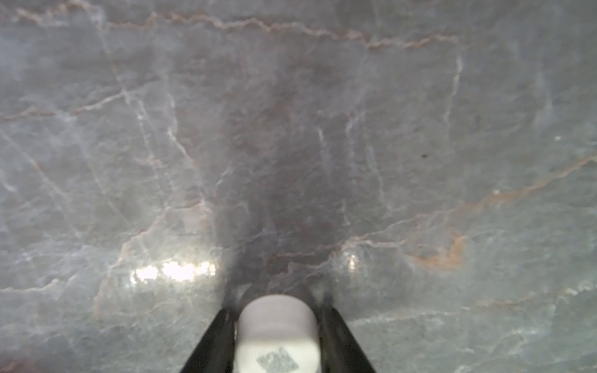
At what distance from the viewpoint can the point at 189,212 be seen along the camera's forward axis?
7.6 centimetres

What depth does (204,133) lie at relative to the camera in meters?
0.068

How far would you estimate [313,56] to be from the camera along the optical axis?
65mm

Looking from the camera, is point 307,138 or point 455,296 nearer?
point 307,138

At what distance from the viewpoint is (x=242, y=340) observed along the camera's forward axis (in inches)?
3.28

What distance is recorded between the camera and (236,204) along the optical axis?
0.077m

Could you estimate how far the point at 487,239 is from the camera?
88mm

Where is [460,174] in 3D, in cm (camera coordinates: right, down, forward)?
(4.6, -0.3, 8.0)

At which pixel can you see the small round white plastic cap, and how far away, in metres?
(277,348), 0.082 metres

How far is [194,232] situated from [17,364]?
0.305ft

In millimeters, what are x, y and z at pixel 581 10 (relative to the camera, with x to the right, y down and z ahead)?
(67, -39, 67)

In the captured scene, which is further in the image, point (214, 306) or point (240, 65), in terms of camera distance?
point (214, 306)

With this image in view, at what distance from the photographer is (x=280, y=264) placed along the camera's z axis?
85 mm

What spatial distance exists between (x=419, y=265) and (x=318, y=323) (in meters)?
0.039

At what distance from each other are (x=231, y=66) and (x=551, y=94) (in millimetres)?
84

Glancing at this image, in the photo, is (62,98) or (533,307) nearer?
(62,98)

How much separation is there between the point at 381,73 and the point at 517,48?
0.034 meters

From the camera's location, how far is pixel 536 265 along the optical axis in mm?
94
